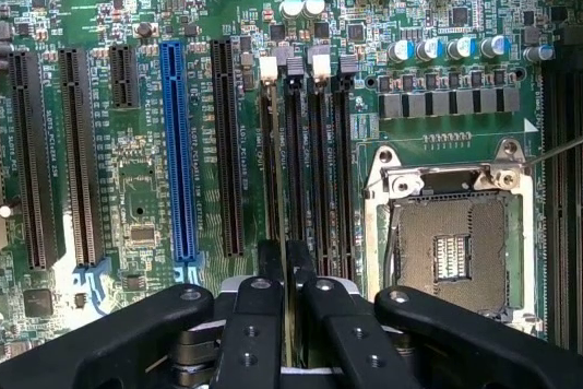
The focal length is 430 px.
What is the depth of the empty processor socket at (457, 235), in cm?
20.0
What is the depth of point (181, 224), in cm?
17.8
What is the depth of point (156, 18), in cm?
18.1
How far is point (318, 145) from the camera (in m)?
0.183
